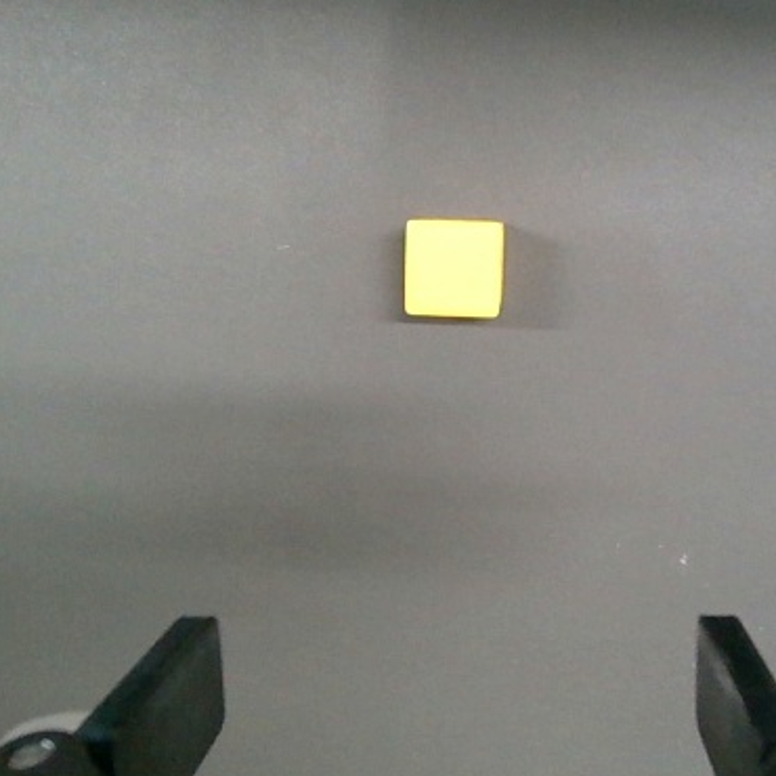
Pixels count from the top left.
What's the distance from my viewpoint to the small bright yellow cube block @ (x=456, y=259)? 0.432m
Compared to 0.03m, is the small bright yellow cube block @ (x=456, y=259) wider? yes
